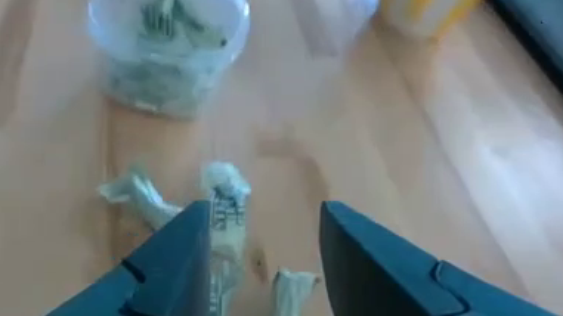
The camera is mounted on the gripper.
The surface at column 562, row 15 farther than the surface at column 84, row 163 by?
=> 2153 mm.
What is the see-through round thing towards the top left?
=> A clear plastic tub
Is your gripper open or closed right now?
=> My gripper is open.
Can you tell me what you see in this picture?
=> Several small pale wrapped items lie on a wooden surface near my two dark gripper fingers, with a clear tub holding similar greenish items behind them and a blurry yellow and white object at the top.
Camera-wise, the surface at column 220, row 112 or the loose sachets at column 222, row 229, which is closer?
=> The loose sachets at column 222, row 229.
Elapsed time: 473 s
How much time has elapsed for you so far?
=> 473 s
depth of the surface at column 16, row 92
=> 265 mm.
